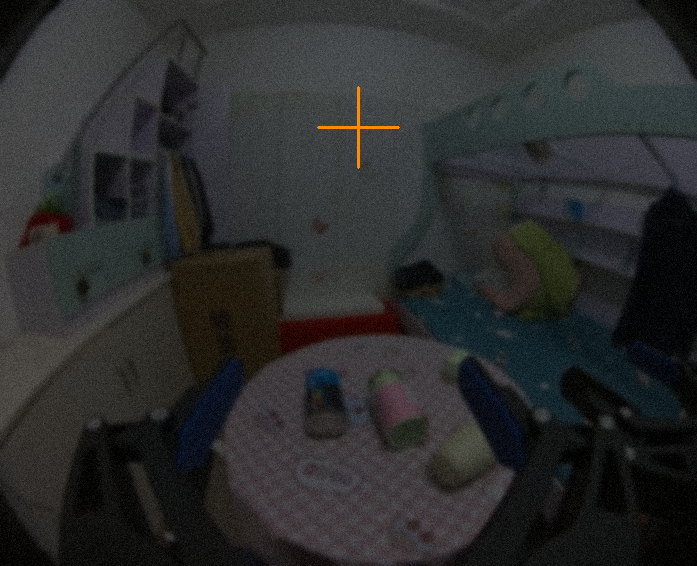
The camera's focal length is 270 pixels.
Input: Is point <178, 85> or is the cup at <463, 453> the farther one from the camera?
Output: Point <178, 85>
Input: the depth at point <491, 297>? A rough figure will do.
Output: Roughly 162 cm
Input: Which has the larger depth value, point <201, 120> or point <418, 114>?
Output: Point <418, 114>
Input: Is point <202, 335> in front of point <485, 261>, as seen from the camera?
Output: Yes
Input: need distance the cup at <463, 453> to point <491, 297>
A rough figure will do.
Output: Roughly 159 cm
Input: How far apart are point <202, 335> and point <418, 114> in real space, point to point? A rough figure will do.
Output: Roughly 203 cm
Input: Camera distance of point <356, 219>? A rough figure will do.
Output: Roughly 185 cm
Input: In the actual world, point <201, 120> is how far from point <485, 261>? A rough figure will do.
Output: Roughly 245 cm
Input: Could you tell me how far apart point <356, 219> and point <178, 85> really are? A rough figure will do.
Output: Roughly 161 cm
